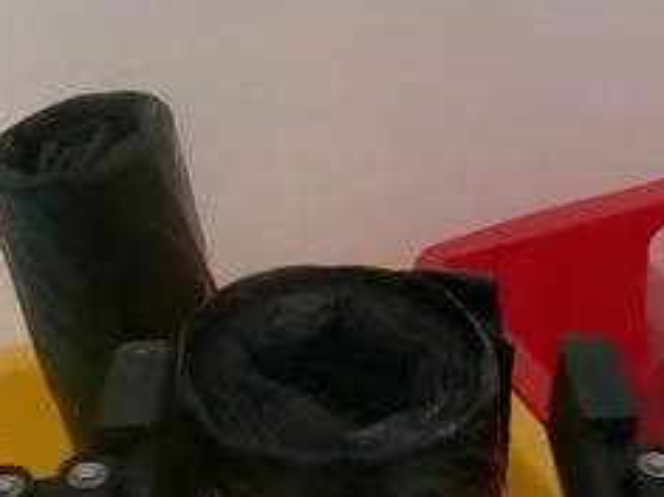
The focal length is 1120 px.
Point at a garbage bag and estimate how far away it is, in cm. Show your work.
Location: (346, 391)
Opposite edges: (198, 454), (508, 430)
Apparent size = sqrt((508 - 198)^2 + (454 - 430)^2) = 311 px
Real size: about 4.5 cm
Distance from the camera = focal length * real size / apparent size = 1120 * 4.5 / 311 = 16.2 cm
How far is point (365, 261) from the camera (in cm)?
41.7
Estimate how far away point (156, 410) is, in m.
0.162
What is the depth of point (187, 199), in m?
0.248
